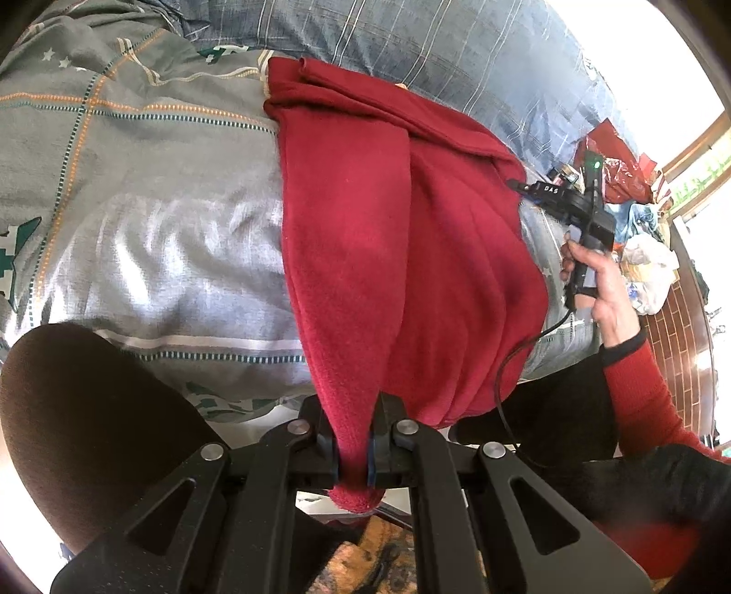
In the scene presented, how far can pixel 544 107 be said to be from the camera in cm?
44.5

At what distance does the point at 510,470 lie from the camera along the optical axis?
56 millimetres

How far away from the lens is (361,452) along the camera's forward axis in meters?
0.078

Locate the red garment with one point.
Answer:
[402, 256]

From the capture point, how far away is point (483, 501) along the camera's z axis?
55 millimetres

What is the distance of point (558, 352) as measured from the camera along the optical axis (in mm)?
332

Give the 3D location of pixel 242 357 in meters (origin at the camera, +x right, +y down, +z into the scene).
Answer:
(-0.063, 0.032, 0.149)

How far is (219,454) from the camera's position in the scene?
0.064 m

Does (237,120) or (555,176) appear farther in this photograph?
(555,176)

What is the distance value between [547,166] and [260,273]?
2.601 ft

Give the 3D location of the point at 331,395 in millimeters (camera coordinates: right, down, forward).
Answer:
(-7, 31, 90)

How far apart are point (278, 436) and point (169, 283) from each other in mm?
106

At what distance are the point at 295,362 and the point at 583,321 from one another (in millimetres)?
448

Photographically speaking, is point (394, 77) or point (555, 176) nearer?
point (394, 77)

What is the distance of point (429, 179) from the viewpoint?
0.744 ft

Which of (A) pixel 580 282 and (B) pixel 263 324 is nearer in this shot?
(B) pixel 263 324

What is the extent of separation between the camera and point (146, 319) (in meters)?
0.123

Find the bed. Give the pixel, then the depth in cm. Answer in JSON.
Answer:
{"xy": [137, 220], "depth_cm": 12.4}

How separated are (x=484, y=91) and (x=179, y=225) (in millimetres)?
625
